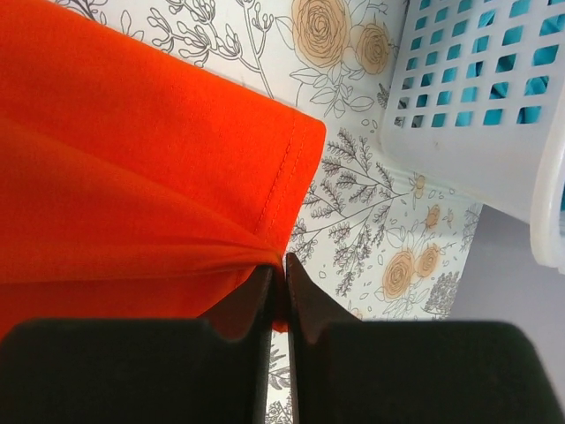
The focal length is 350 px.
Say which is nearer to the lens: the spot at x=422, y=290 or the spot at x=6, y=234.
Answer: the spot at x=6, y=234
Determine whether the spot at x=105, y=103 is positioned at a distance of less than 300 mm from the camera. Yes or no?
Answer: yes
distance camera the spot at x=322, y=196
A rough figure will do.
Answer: 196 mm
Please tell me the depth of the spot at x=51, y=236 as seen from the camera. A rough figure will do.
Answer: 112 mm
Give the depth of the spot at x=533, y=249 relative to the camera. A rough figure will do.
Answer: 124 mm
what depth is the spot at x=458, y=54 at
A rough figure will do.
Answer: 156 mm
